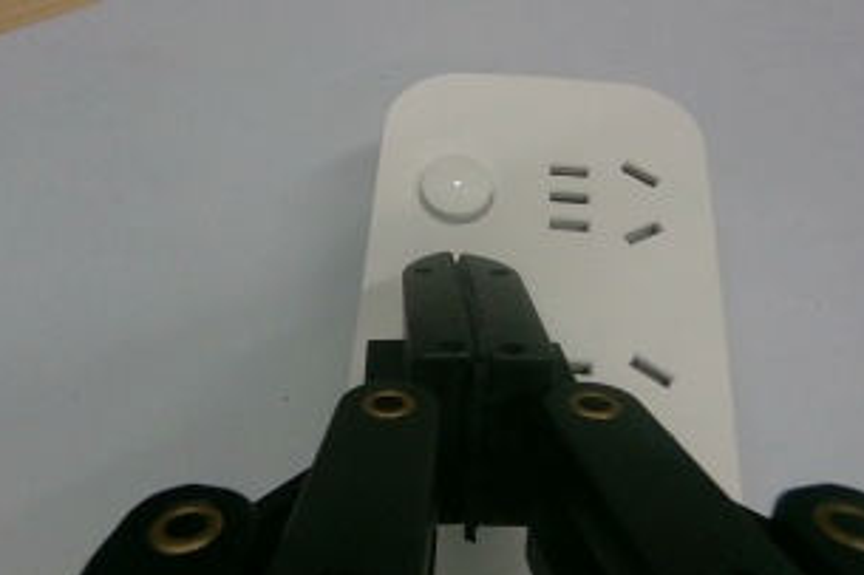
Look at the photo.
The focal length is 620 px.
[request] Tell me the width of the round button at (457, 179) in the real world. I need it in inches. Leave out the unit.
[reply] 0.6
